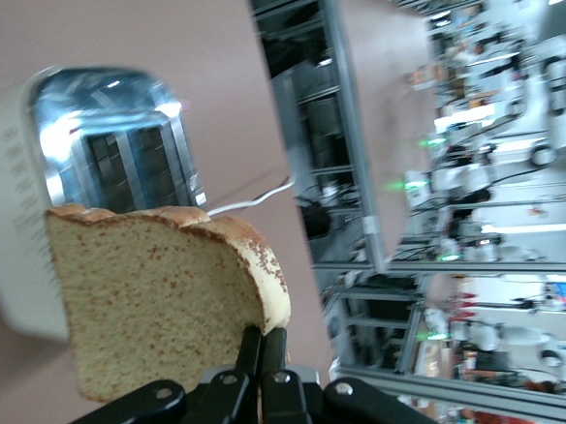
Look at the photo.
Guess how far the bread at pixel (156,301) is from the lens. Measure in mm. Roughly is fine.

171

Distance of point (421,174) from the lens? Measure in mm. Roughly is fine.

2094

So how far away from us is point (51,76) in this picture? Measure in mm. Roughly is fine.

275

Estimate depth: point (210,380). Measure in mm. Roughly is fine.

121

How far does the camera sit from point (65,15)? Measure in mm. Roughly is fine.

467

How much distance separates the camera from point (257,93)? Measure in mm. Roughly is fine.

824

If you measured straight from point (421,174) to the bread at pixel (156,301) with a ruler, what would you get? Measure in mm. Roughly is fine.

2111

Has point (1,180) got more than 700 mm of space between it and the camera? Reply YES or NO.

NO

